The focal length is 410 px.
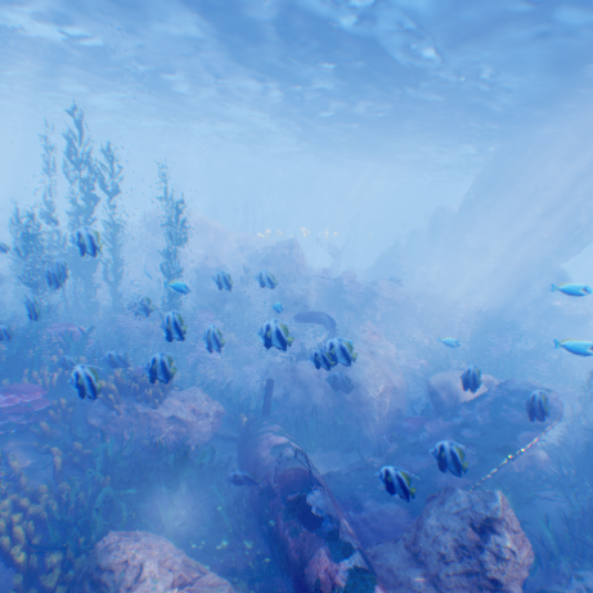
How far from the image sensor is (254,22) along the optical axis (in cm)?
1698

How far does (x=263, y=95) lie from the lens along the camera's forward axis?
26.6m

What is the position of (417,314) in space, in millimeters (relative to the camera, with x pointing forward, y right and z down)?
(21690, 6460, 1058)

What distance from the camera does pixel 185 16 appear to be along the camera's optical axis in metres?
17.3

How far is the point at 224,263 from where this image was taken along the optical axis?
29830mm

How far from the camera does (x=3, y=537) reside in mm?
6118

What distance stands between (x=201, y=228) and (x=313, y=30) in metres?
15.8

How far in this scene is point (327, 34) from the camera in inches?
672

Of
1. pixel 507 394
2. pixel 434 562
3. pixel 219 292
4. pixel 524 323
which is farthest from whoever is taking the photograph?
pixel 524 323

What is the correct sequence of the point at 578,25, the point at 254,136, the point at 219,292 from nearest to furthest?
the point at 578,25, the point at 219,292, the point at 254,136

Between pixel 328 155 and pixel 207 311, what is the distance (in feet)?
104

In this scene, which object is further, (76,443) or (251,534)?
(76,443)

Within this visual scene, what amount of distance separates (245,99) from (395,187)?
4439 cm

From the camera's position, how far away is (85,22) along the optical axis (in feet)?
63.2

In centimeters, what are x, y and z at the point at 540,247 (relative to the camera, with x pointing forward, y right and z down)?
(2801, 1666, -318)

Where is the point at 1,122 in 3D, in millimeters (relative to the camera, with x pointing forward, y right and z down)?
(52881, -34958, -20228)

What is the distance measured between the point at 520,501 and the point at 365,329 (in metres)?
8.36

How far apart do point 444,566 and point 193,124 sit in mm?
39353

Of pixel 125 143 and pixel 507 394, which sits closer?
pixel 507 394

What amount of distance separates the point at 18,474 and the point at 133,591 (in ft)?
16.7

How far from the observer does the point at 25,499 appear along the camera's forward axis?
7117 millimetres

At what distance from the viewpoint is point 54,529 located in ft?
21.6

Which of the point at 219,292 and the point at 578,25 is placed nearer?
the point at 578,25
